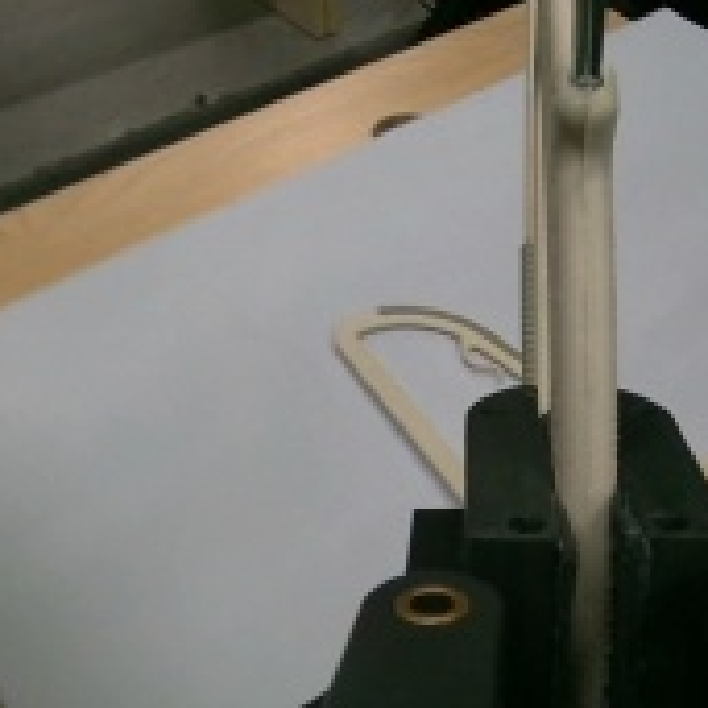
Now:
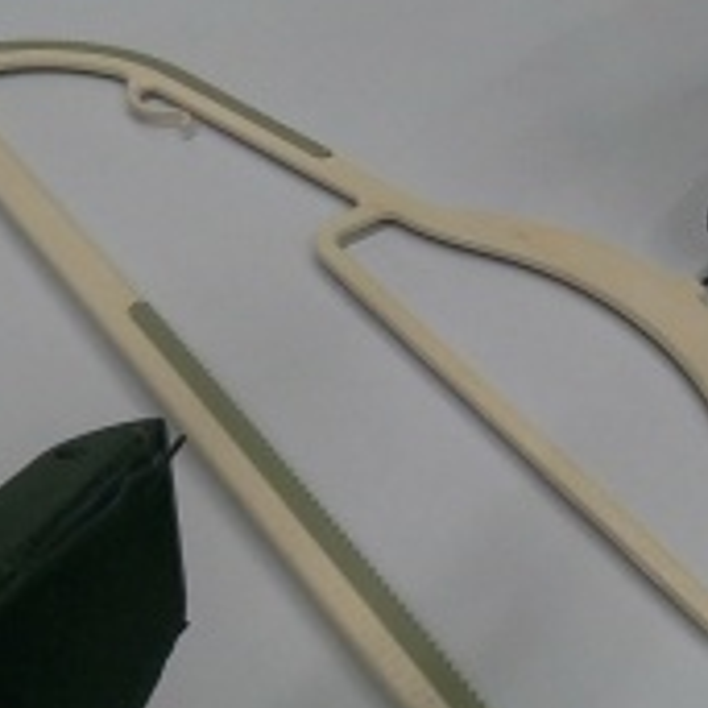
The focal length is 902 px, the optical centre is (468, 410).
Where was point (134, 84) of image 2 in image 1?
[464, 342]
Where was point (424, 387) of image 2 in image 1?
hidden
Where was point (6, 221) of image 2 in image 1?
[406, 440]
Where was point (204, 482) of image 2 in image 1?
hidden
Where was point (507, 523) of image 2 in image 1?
hidden
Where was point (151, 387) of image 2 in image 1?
hidden
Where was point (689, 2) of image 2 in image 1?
out of view
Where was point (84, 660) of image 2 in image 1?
on the gripper
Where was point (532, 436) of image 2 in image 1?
out of view
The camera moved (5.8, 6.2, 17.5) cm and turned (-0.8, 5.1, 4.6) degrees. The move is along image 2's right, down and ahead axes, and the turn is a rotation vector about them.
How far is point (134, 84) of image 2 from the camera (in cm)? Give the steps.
Same point in image 1: (464, 342)
Lens distortion: small
Without the rotation = (464, 342) rotated by (0.8, -5.1, -4.6) degrees = (378, 333)
Parallax in y = 333 - 84 = 249 px
Pixels from centre = 333 - 410 = -77 px
Depth = (focal length * move down - pixels from centre * move ahead) / parallax = (902 * 6.2 - (-77) * 17.5) / 249 = (5592.4 - (-1347.5)) / 249 = 6939.9 / 249 = 27.9 cm
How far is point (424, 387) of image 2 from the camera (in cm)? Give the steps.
Same point in image 1: hidden, so can't triangulate
Depth by eye ≈ 21.6 cm
